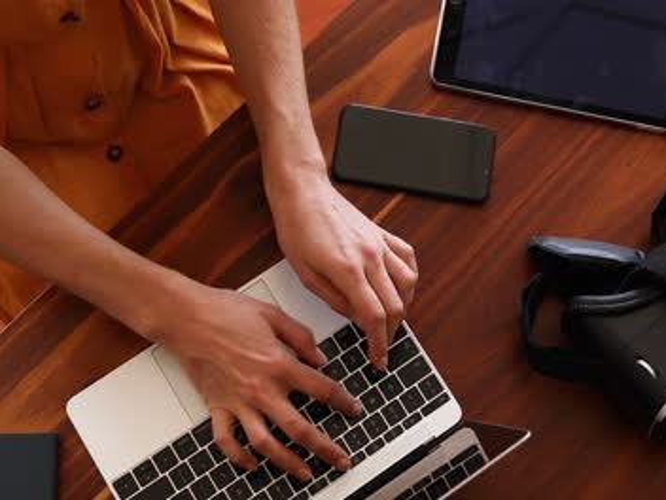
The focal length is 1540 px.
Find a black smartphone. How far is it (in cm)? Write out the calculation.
Pixel: (413, 152)
Edges: (337, 141), (492, 165)
Apparent span = sqrt((492 - 337)^2 + (165 - 141)^2) = 157 px
Actual span: about 14.9 cm
Distance = focal length * actual span / apparent span = 1540 * 14.9 / 157 = 146.2 cm
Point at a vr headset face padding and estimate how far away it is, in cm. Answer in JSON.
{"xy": [615, 262], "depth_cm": 138.6}
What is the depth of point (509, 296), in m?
1.42
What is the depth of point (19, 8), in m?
1.44
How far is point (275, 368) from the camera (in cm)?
136.1
